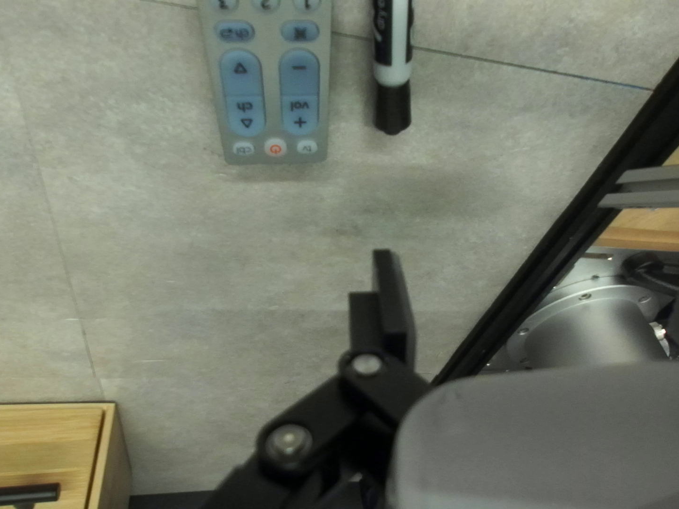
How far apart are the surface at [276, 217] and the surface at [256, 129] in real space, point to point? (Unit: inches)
I get 3.1 in.
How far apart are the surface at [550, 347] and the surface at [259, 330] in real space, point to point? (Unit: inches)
I get 8.7 in.
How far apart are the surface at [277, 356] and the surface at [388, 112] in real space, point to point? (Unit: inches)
I get 9.7 in.
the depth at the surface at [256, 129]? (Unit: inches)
8.7 in from the camera.
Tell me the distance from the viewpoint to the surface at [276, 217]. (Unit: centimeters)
Around 29.2 cm.
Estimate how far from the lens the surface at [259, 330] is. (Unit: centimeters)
Its depth is about 38.1 cm.
